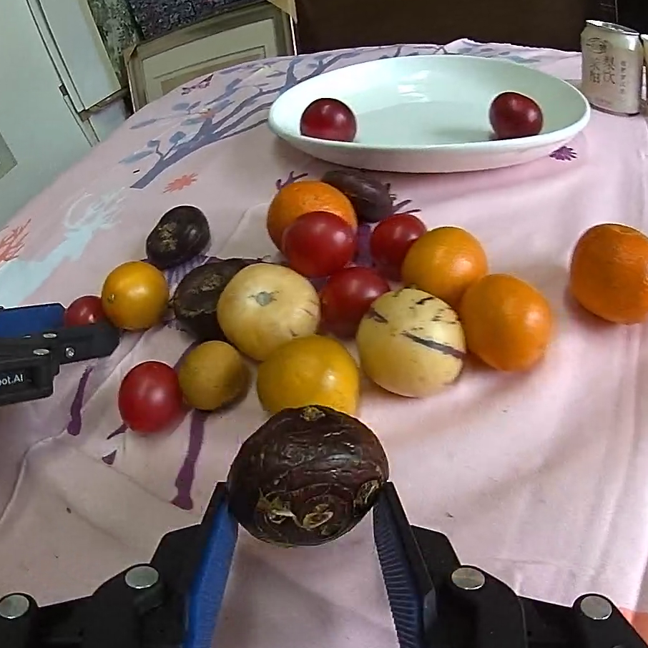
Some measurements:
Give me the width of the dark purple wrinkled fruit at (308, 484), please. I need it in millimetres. ~41 mm
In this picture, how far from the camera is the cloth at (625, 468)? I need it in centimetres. ~12.1 cm
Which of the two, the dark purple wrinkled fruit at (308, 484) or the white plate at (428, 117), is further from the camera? The white plate
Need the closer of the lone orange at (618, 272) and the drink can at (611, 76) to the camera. The lone orange
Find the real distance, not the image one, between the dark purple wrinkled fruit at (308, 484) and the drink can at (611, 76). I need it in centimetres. ~43.4 cm
